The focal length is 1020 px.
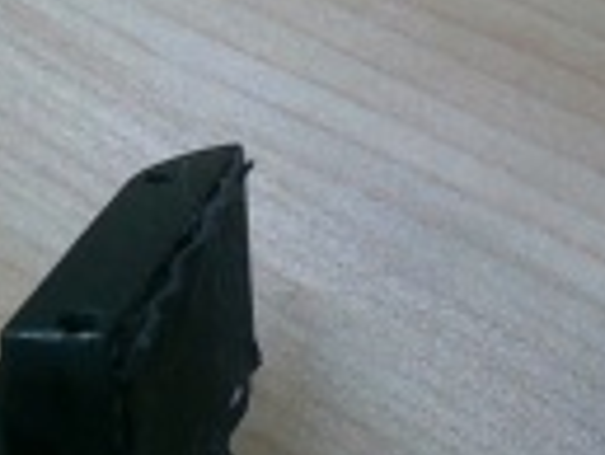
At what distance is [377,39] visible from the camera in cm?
13.0

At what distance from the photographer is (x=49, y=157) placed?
0.431 ft

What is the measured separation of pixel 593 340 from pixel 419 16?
0.155 ft

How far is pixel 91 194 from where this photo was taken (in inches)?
5.07

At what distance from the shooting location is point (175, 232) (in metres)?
0.08

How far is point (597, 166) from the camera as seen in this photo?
0.392 feet

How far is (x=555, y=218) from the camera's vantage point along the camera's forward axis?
118mm

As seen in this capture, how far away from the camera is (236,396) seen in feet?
0.35

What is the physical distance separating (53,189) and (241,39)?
3.0 cm

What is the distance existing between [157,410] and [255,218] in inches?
2.05

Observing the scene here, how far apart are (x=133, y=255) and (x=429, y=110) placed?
0.06 m

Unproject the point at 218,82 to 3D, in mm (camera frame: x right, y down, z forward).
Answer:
(-10, -19, 131)

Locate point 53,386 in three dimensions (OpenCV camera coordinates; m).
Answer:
(-0.015, 0.010, 0.069)

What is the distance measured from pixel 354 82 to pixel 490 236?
1.05 inches

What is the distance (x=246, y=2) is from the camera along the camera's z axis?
0.443 feet

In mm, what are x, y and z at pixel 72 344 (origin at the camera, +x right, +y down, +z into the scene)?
(-14, 7, 68)

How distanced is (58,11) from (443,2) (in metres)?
0.05

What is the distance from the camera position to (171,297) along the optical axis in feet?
0.25
